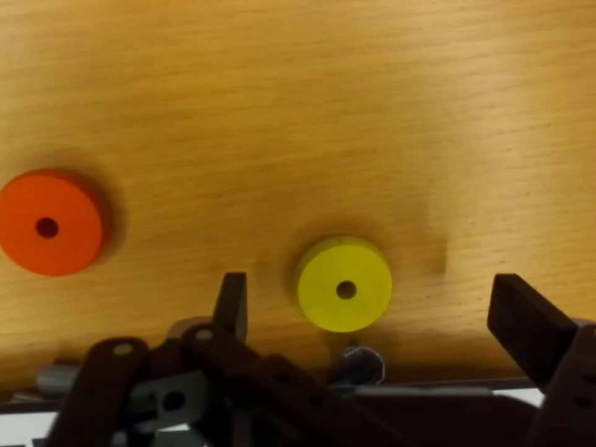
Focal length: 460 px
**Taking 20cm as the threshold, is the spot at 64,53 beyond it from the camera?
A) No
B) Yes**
A) No

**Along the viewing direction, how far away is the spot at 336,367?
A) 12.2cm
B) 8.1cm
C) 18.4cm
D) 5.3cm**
C) 18.4cm

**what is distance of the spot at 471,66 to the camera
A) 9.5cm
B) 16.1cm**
B) 16.1cm

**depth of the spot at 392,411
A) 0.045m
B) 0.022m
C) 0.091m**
C) 0.091m

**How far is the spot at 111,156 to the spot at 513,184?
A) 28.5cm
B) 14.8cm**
B) 14.8cm

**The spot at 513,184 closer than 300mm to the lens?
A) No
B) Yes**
B) Yes

